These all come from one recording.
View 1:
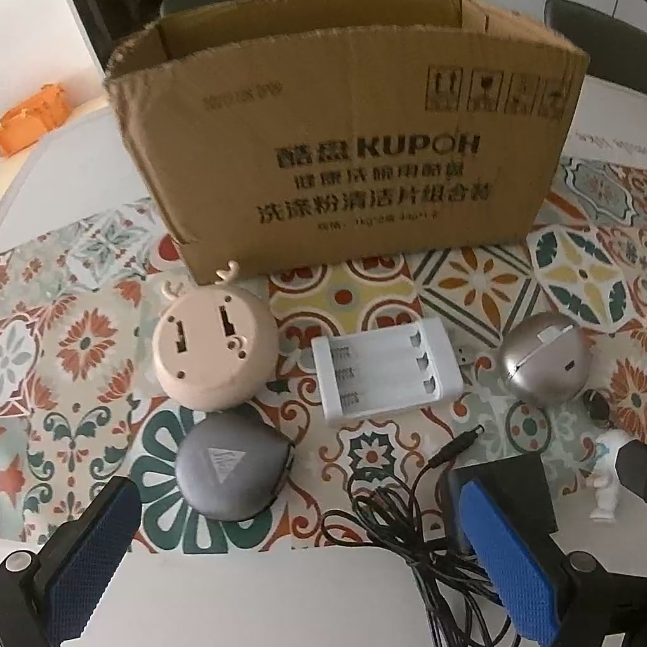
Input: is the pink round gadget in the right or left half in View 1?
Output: left
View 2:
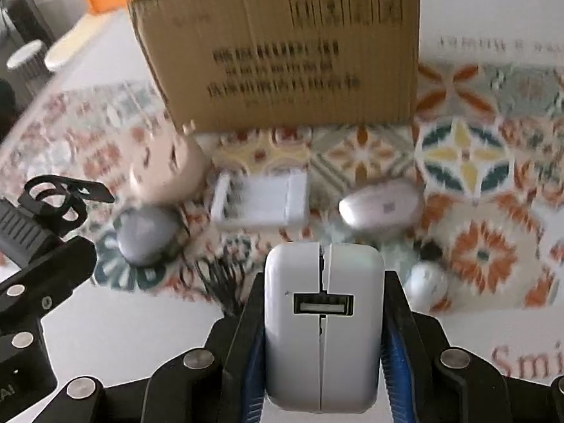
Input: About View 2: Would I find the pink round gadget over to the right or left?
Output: left
